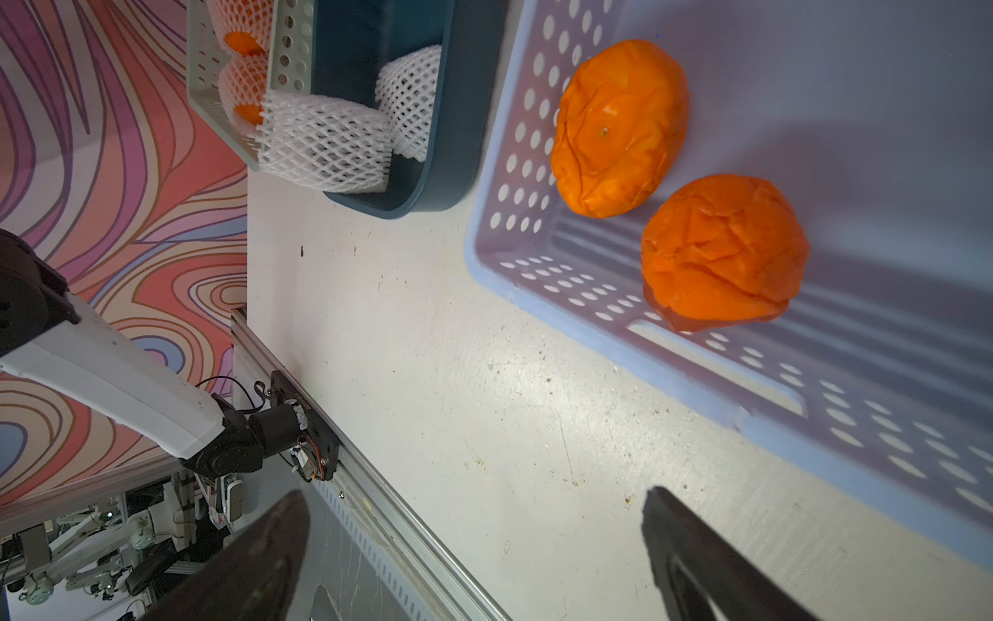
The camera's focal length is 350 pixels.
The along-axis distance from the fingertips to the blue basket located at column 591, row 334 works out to 7.4 centimetres.
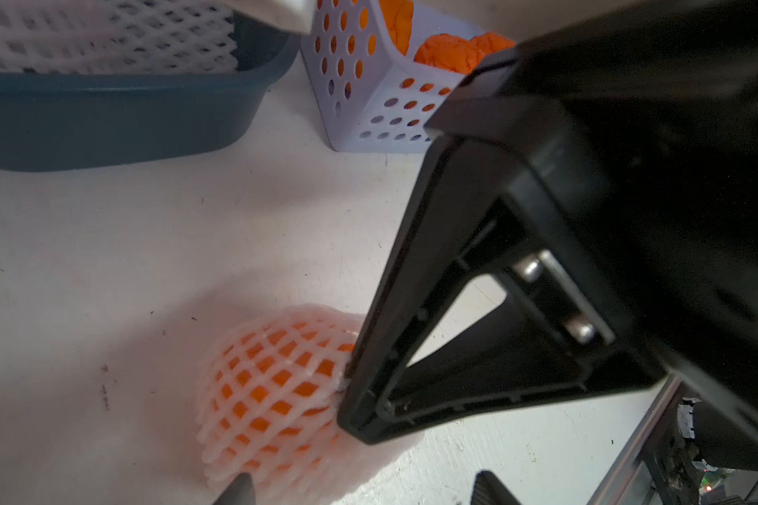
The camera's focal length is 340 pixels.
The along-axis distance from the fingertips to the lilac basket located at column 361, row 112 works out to 15.9 centimetres.
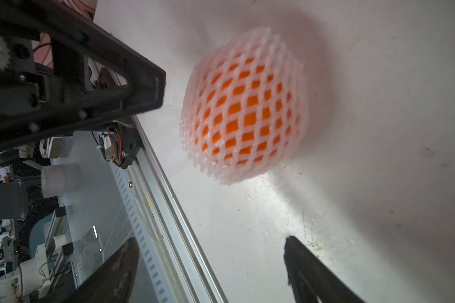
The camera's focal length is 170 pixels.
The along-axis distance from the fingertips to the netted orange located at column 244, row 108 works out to 3.2 centimetres.
